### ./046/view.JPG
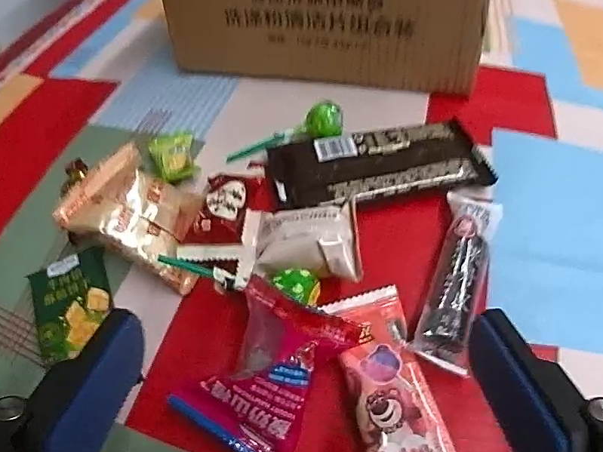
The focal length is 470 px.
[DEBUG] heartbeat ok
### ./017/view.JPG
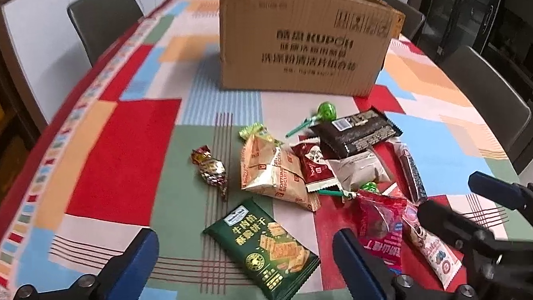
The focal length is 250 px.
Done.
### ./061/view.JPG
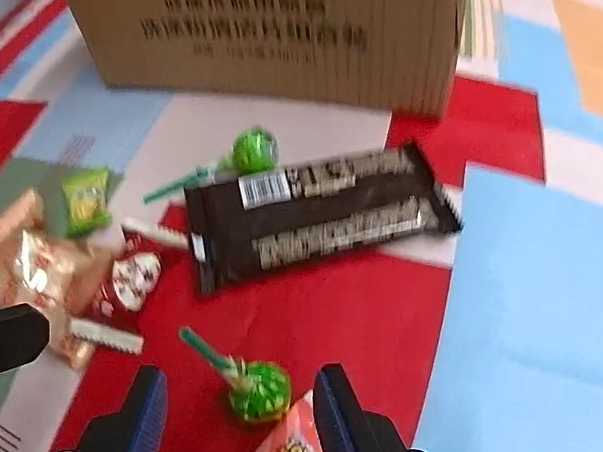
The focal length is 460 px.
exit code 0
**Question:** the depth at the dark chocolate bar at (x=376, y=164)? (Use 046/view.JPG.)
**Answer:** 26.5 centimetres

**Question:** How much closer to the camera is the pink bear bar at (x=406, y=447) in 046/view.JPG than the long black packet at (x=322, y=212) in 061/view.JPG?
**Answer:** 4.7 centimetres

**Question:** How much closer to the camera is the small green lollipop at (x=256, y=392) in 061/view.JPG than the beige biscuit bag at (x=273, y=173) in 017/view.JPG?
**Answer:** 3.3 centimetres

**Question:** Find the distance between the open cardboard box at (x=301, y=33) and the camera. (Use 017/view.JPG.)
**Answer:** 26.4 centimetres

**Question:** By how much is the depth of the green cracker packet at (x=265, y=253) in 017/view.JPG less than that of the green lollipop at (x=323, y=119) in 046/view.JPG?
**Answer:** 10.4 centimetres

